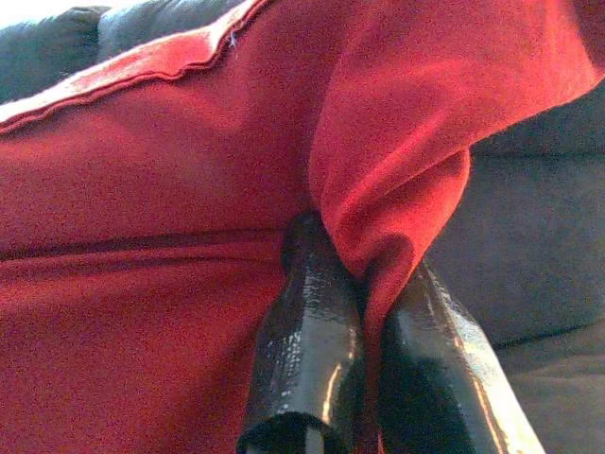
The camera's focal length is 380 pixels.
**Question:** Would the spot at x=578, y=287 be farther from the viewpoint than the spot at x=341, y=237?
**Answer:** yes

**Question:** what depth is the spot at x=77, y=243 at
In centimetres, please. Digits only.
**Answer:** 9.1

**Question:** From this vantage point, how far off is the spot at x=27, y=289 (centimetres)? Digits only.
**Answer:** 8.7

**Question:** Estimate the distance from the camera to the spot at x=471, y=81. In centimetres, please. Digits only.
**Answer:** 6.5

**Question:** How far off is the spot at x=243, y=121 from whoever took this picture (centimetres)? Digits only.
**Answer:** 8.9

**Question:** How far into the scene is the spot at x=250, y=266, counting from the camera (centimetres)? Digits only.
**Answer:** 9.9

**Question:** Can you estimate how far the spot at x=77, y=243 is from the spot at x=27, y=289 (centimetres)? Digits only.
**Answer:** 1.4

